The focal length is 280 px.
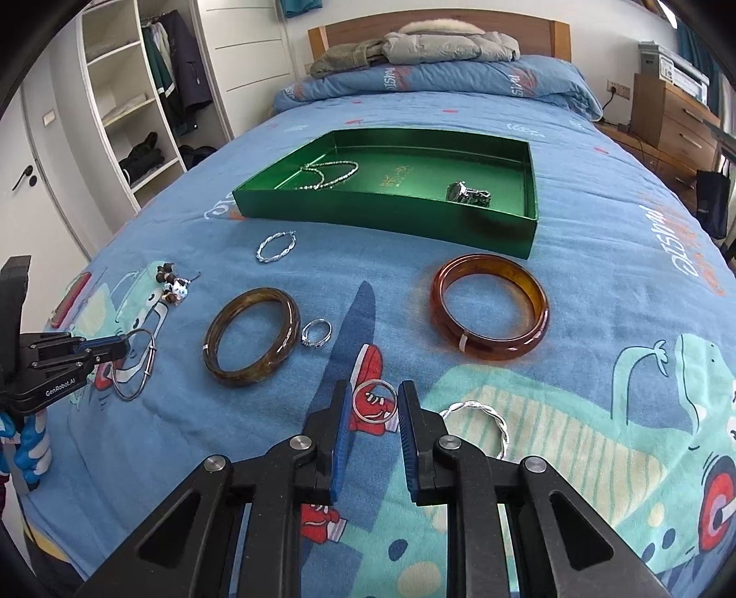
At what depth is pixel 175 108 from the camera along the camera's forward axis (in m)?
0.865

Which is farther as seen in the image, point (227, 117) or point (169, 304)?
point (227, 117)

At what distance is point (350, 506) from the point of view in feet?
0.360

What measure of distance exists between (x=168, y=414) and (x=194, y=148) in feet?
6.015

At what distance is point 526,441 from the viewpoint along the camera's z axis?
11.4 cm

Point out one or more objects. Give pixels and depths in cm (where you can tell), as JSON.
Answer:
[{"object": "small silver ring", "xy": [374, 401]}, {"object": "silver chain", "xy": [329, 173]}, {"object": "watch", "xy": [467, 193], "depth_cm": 23.7}, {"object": "amber bangle", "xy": [488, 307]}, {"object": "dark brown bangle", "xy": [252, 334]}, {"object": "green tray", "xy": [531, 229], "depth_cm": 16.7}]

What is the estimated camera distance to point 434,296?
0.162 meters

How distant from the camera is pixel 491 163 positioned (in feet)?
0.992

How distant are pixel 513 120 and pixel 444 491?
0.746m

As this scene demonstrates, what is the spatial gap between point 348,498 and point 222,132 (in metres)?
1.759

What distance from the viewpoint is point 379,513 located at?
10.6 cm

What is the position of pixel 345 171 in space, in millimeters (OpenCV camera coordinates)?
(-37, -178, 322)

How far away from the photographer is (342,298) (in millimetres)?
184

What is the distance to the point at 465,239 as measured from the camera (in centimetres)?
19.9

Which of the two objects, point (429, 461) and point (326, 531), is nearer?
point (429, 461)

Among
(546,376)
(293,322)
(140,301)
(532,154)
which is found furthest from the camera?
(532,154)

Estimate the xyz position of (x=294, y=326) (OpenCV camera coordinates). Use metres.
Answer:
(-0.049, 0.008, 0.169)

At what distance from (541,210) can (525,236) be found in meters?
0.091
